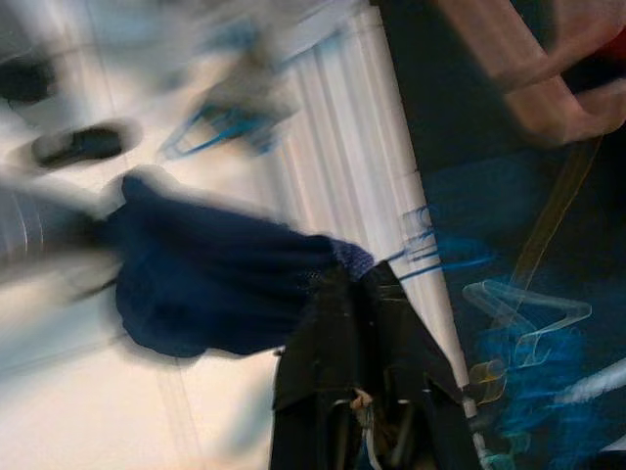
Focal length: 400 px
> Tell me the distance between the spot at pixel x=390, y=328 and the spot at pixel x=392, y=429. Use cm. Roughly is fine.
Approximately 2 cm.
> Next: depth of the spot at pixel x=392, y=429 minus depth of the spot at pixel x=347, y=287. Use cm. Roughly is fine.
Approximately -2 cm.
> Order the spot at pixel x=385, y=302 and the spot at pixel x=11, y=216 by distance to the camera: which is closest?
The spot at pixel x=385, y=302.
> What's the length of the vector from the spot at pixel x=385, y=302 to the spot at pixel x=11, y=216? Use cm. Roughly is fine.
Approximately 41 cm.
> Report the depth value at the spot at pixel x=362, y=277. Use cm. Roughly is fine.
Approximately 10 cm.
